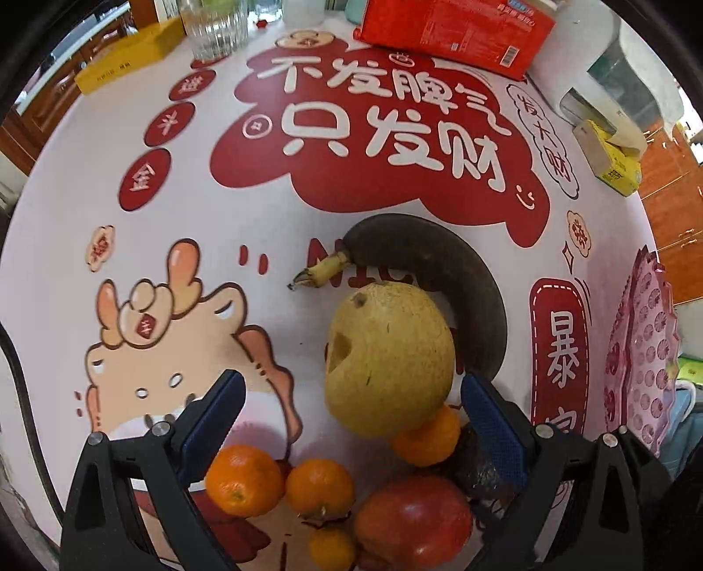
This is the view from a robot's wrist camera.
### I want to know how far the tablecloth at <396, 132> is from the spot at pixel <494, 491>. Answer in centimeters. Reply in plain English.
27.4 centimetres

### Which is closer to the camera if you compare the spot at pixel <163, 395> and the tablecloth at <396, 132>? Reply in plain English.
Closer: the spot at pixel <163, 395>

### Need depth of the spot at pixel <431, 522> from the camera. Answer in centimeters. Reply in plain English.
Depth: 9.3 centimetres.

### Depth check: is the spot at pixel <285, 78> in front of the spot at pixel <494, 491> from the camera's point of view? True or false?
false

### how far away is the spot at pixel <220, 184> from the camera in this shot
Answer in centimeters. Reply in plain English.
Close to 16.8 centimetres.

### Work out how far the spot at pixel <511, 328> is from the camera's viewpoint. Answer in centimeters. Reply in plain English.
That's 18.0 centimetres.

